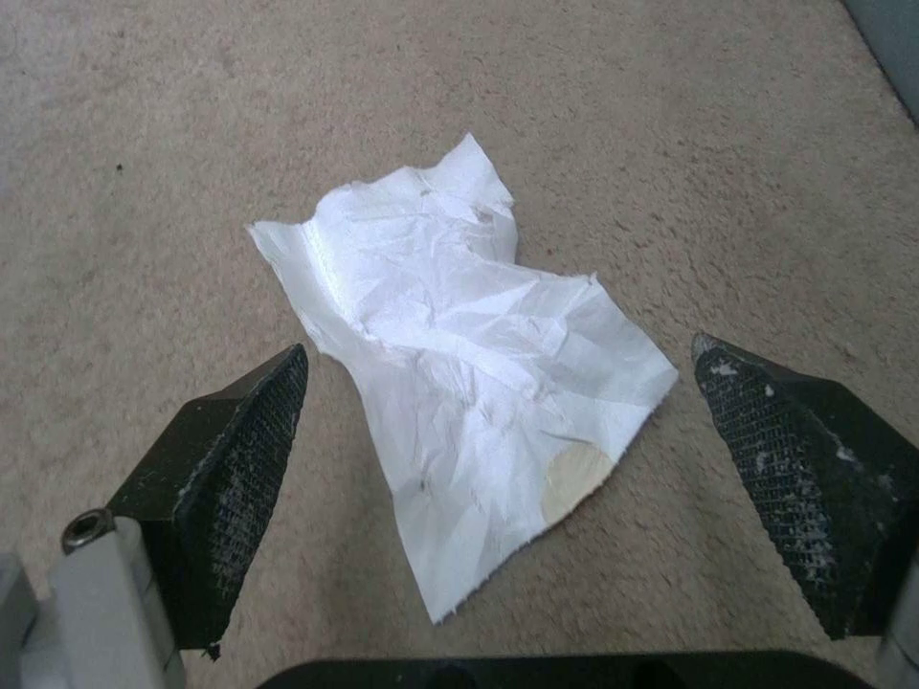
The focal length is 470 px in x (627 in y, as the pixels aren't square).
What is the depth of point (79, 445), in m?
0.164
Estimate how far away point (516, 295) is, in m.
0.186
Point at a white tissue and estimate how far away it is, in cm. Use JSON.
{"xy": [470, 372], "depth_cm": 18.0}
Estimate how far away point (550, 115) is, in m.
0.255
